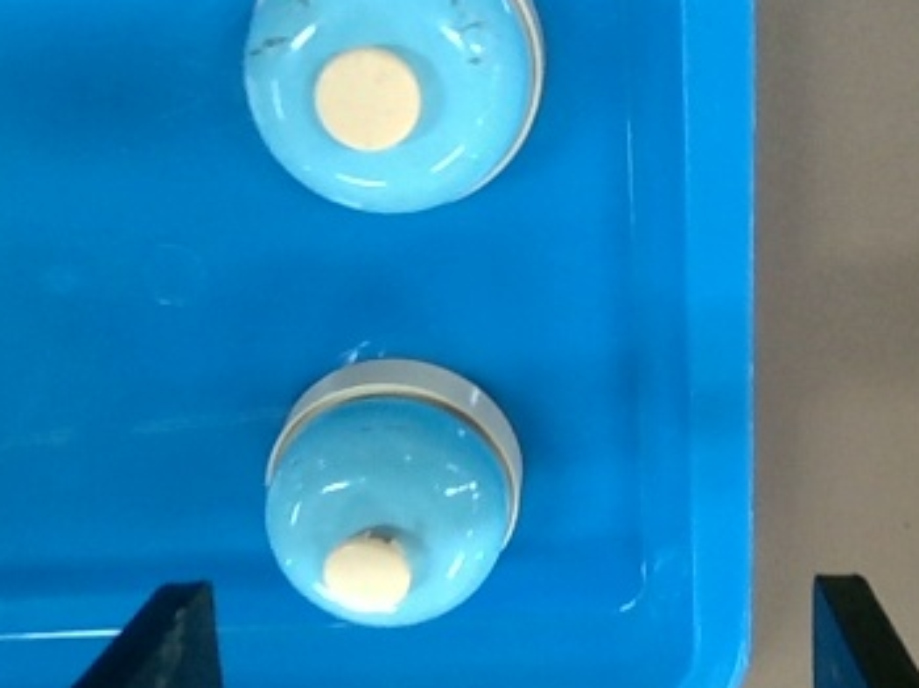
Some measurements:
how much to nudge the hand left or right for the blue tray at (x=40, y=295)
A rough figure will do.
=> 12 cm left
Along the approach vector, what's the offset from the TCP to the blue tray at (x=40, y=295)? A rough figure will do.
=> 9 cm
